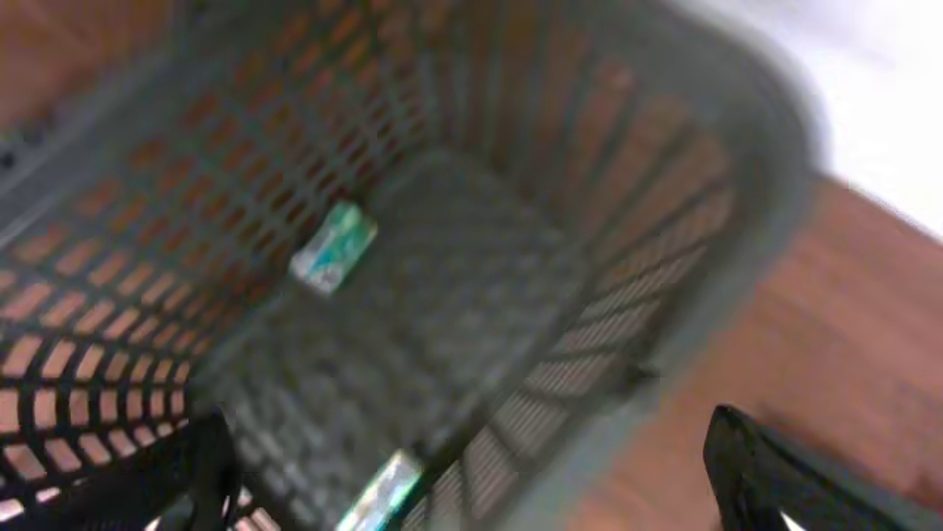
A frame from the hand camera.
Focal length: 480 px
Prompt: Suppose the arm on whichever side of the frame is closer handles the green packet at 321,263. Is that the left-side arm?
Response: Yes

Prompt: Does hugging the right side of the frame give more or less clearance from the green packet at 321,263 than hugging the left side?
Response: More

